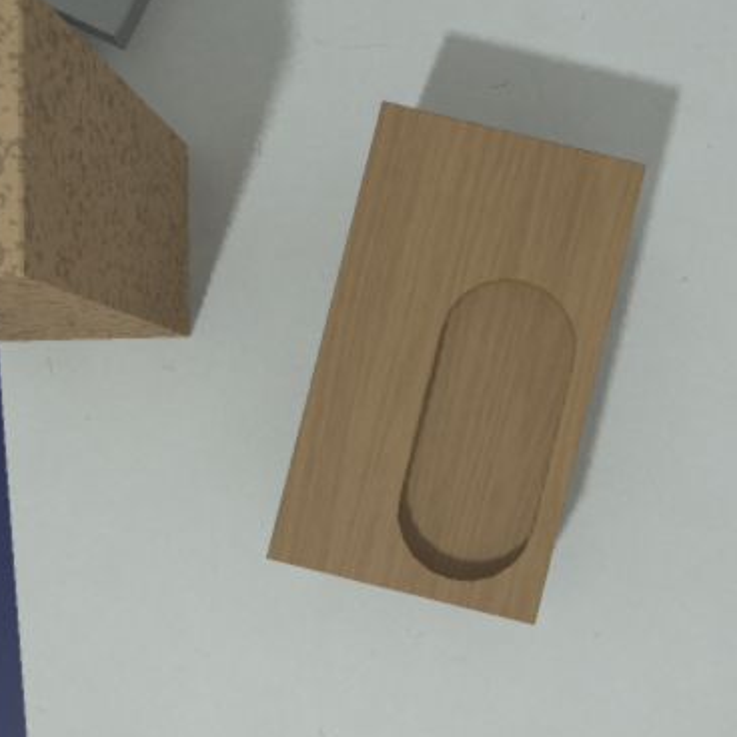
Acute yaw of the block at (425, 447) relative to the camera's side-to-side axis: 76°
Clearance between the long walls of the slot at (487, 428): 4.1 cm
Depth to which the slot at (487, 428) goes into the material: 1.0 cm
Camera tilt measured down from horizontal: 84°
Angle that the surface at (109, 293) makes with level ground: 90°
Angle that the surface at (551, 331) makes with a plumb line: 90°
